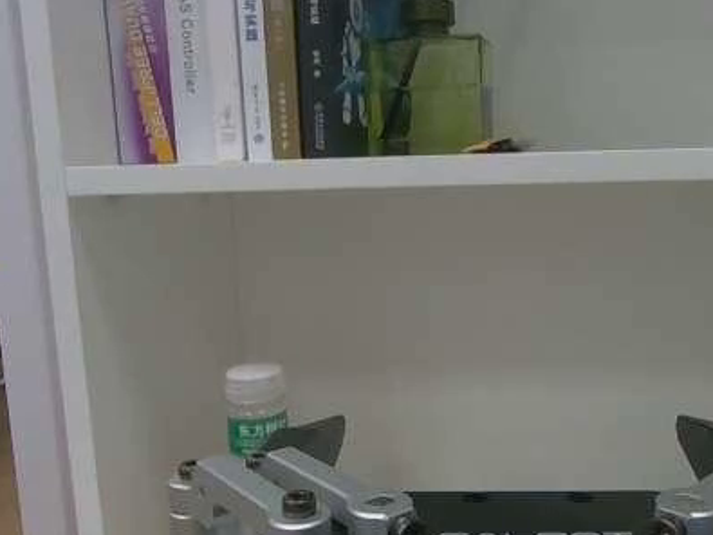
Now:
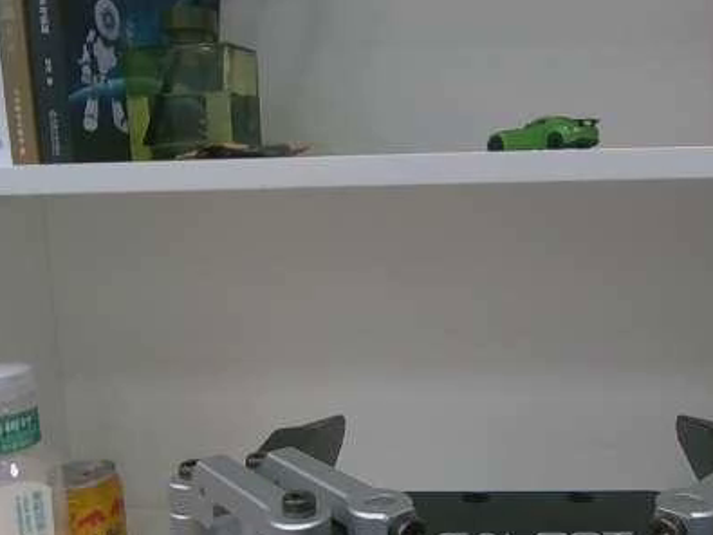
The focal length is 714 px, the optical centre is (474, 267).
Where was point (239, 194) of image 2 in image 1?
[436, 191]
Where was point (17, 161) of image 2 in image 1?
[277, 156]
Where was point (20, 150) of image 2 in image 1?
[283, 144]
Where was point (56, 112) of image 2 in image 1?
[322, 105]
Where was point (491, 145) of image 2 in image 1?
out of view
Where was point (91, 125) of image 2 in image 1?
[347, 118]
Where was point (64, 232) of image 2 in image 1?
[252, 230]
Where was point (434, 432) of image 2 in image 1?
[630, 433]
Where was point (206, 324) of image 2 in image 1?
[397, 323]
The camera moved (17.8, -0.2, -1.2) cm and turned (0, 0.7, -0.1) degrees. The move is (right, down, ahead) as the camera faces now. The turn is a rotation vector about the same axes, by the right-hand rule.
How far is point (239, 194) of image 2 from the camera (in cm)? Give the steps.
Match in image 1: (436, 191)
Lens distortion: small
Without the rotation = (436, 191) rotated by (0, -0.7, 0.1) degrees = (427, 191)
Shift in x = 427 − 239 = 188 px
Pixels from centre = 427 − 474 = -47 px
Depth = (focal length × move right − pixels from centre × move ahead) ÷ shift = (714 × 17.8 − (-47) × (-1.2)) ÷ 188 = (12709.2 − 56.4) ÷ 188 = 12652.8 ÷ 188 = 67.3 cm
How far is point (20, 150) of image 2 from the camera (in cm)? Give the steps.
Match in image 1: (283, 144)
Lens distortion: small
Without the rotation = (283, 144) rotated by (0, -0.7, 0.1) degrees = (274, 143)
Shift in x = 274 − 20 = 254 px
Pixels from centre = 274 − 474 = -200 px
Depth = (focal length × move right − pixels from centre × move ahead) ÷ shift = (714 × 17.8 − (-200) × (-1.2)) ÷ 254 = (12709.2 − 240) ÷ 254 = 12469.2 ÷ 254 = 49.1 cm
